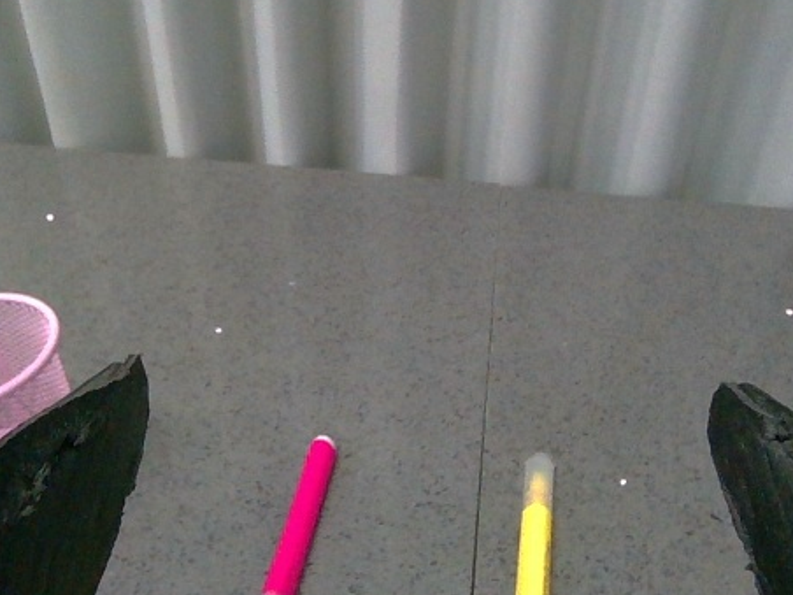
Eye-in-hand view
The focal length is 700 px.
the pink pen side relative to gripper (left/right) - Left.
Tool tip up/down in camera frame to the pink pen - Down.
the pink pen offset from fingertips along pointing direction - 12.4 cm.
